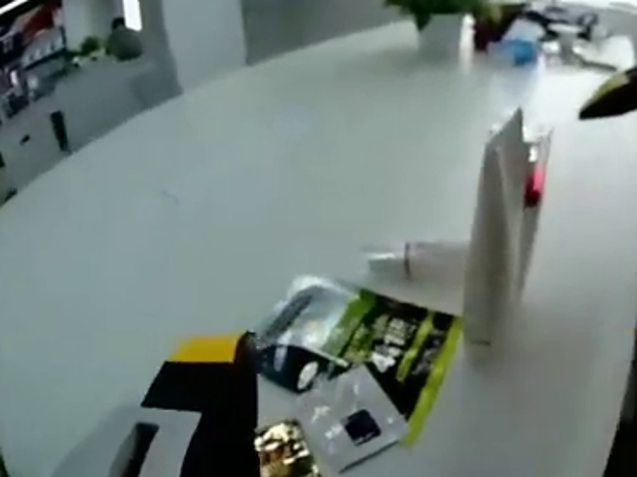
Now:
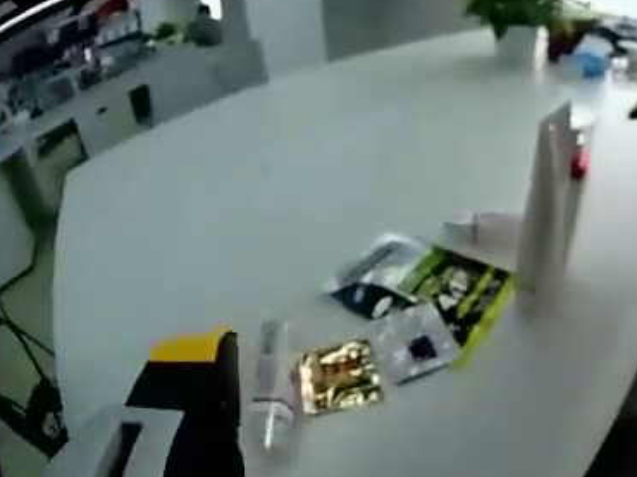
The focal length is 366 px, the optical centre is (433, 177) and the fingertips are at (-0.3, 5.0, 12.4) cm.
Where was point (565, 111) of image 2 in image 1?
[516, 121]
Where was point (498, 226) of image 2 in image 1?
[434, 259]
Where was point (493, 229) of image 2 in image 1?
[428, 263]
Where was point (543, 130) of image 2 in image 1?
[490, 149]
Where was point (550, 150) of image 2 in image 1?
[498, 172]
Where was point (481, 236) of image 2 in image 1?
[415, 273]
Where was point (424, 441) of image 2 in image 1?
out of view
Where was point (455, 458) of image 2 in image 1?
out of view
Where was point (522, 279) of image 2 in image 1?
[473, 331]
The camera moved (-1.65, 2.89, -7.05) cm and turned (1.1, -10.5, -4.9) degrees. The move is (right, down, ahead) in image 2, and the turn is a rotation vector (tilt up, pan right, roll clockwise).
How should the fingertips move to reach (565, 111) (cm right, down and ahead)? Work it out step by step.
Same point in image 1: (516, 121)
Lens distortion: too large to triangulate
Depth: about 23.9 cm
Right of the camera: about 9.2 cm
Down from the camera: about -4.6 cm
From the fingertips = (right, down, depth) - fingertips = (9.2, -4.6, 23.9) - (-0.3, 5.0, 12.4) = (9.5, -9.6, 11.5) cm
Between the fingers? no
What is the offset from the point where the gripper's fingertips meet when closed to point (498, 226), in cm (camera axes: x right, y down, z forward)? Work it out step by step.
Same point in image 1: (434, 259)
Lens distortion: small
With the camera's turn undone = (434, 259) rotated by (-1.1, 10.5, 4.9) degrees = (494, 270)
Parallax in y = 270 - 226 = 44 px
Pixels from centre = 270 - 177 = 93 px
Depth = (focal length * move down - pixels from centre * move ahead) / parallax = (366 * 2.89 - 93 * (-7.05)) / 44 = (1057.74 - (-655.65)) / 44 = 1713.39 / 44 = 38.9 cm
Right of the camera: about 7.1 cm
Down from the camera: about 5.3 cm
From the fingertips = (right, down, depth) - fingertips = (7.1, 5.3, 38.9) - (-0.3, 5.0, 12.4) = (7.4, 0.3, 26.5) cm
Between the fingers? no
